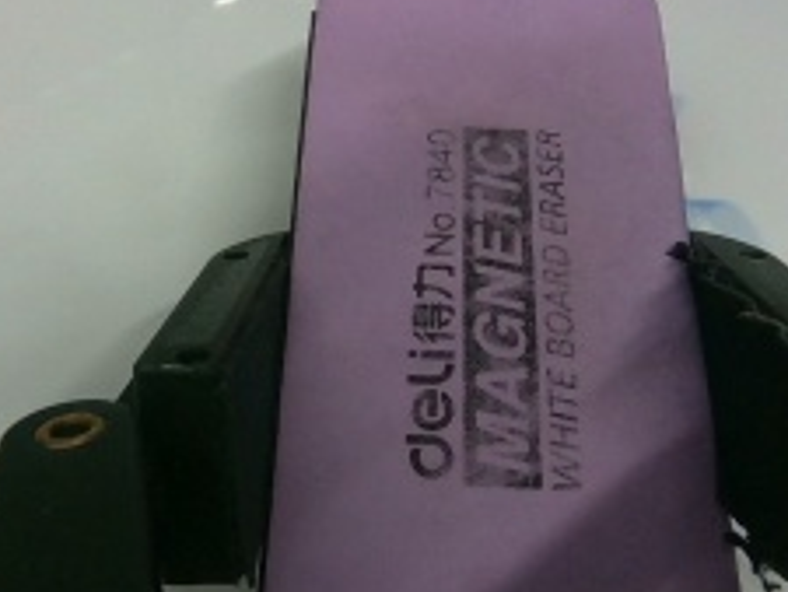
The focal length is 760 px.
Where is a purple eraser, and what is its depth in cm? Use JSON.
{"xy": [499, 551], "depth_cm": 7.5}
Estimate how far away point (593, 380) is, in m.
0.08
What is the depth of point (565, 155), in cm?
9.3
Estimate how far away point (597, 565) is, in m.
0.07
